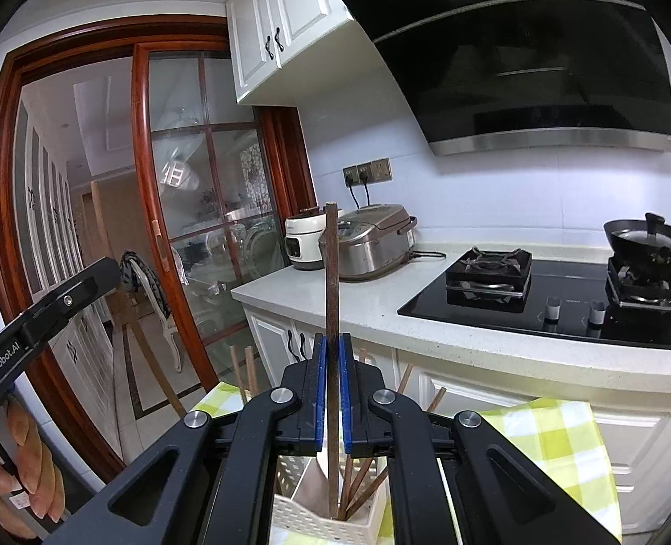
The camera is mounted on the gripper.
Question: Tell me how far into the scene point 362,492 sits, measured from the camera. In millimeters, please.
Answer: Roughly 214 millimeters from the viewpoint.

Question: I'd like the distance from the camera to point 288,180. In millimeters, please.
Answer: Point 288,180 sits about 1407 millimeters away.

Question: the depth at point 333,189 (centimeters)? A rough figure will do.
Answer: Somewhere near 132 centimeters.

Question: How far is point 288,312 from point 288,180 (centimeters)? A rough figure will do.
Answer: roughly 86 centimeters

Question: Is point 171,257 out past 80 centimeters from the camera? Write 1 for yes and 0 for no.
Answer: 1

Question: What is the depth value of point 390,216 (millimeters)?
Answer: Approximately 874 millimeters.

